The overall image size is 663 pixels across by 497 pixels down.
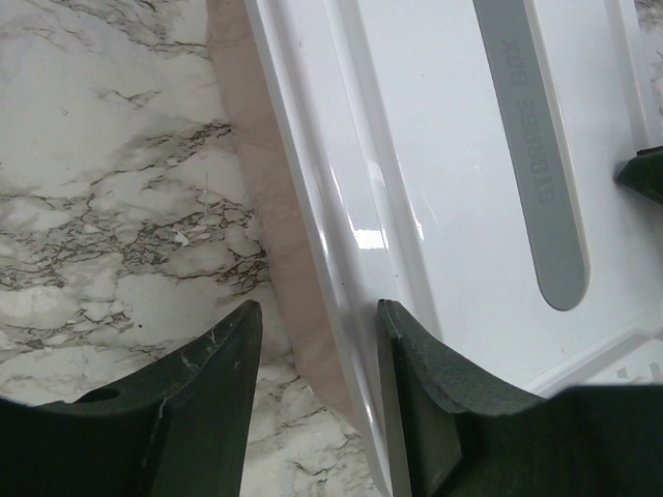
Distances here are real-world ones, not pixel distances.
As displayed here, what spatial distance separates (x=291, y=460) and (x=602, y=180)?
248 mm

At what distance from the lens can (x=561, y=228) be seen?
0.196 m

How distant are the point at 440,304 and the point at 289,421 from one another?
0.176 meters

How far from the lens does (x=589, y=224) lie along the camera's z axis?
0.670 feet

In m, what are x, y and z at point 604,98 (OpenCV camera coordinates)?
(0.135, -0.074, 0.217)

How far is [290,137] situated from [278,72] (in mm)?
21

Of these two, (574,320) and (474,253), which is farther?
(574,320)

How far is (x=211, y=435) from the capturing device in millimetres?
90

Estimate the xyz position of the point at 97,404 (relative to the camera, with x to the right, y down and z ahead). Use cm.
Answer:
(-3.5, 2.3, 6.7)

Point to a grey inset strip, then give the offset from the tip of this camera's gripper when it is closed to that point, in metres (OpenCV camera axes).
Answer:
(548, 186), offset (0.099, -0.048, 0.045)

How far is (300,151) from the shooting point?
150 mm

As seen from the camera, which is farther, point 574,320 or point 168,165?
point 168,165

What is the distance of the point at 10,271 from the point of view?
236 millimetres

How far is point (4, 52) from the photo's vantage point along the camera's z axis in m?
0.241

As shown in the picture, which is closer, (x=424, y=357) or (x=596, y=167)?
(x=424, y=357)

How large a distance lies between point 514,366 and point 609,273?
0.248 feet

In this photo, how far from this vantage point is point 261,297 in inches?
11.58

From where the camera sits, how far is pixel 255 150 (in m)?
0.269
